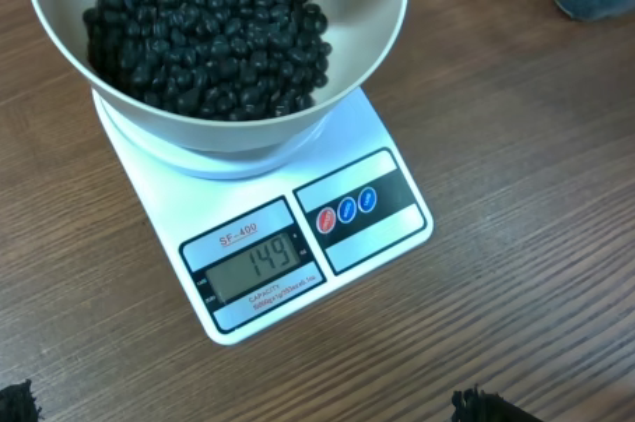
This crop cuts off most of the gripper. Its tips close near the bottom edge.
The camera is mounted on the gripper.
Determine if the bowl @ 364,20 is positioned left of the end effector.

no

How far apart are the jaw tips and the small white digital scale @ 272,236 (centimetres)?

16.7 centimeters away.

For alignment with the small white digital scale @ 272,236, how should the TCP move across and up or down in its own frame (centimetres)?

Shift 0.8 centimeters right and 3.3 centimeters down.

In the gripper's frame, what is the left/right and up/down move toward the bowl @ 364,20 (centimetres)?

Go 5.5 centimeters right and 7.8 centimeters up.

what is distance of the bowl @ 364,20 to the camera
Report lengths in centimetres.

I'd estimate 23.4 centimeters.

